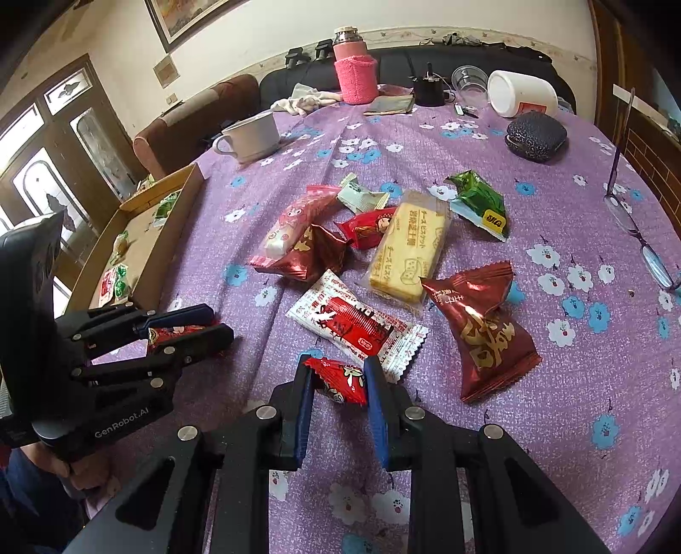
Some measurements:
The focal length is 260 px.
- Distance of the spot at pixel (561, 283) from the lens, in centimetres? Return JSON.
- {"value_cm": 13}
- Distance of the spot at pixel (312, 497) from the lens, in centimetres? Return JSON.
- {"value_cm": 10}
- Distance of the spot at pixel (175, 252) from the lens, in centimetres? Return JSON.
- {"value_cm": 27}
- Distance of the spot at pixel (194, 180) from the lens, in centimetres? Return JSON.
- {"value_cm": 34}
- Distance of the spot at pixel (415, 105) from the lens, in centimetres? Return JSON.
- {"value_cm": 37}
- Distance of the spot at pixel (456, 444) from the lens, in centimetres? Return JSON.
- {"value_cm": 6}
